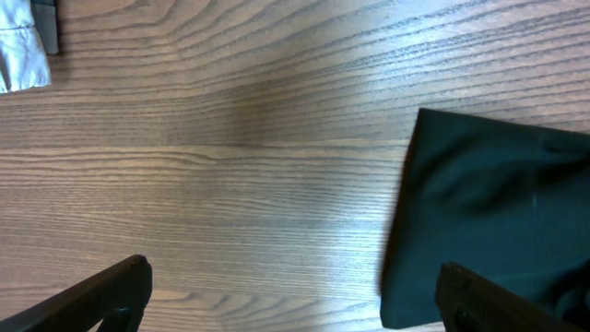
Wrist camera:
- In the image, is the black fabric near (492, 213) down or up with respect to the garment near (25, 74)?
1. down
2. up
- 1.
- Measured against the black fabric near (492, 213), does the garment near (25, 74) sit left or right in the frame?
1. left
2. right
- 1.
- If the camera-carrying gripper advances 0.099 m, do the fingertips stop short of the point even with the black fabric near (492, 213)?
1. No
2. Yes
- 2.
